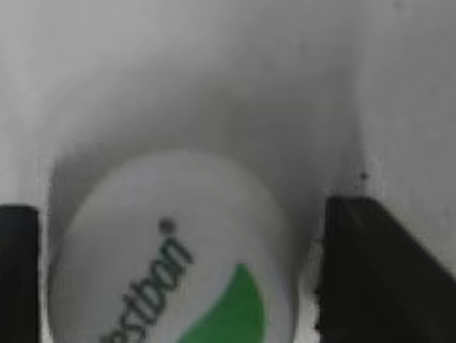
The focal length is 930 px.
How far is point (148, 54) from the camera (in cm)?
11.2
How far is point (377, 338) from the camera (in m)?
0.093
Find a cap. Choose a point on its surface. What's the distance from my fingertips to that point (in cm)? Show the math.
Where the fingertips would meet: pixel (183, 271), depth ≈ 12.1 cm
Cap: pixel (171, 307), depth ≈ 10.6 cm
Forward = object depth - fingertip depth = 10.6 - 12.1 = -1.5 cm
Right of the fingertips ≈ -0.1 cm
Down from the fingertips ≈ 0.1 cm
Total distance = √(forward² + right² + down²) = √((-1.5)² + (-0.1)² + 0.1²) = 1.5 cm
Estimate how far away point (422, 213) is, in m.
0.115
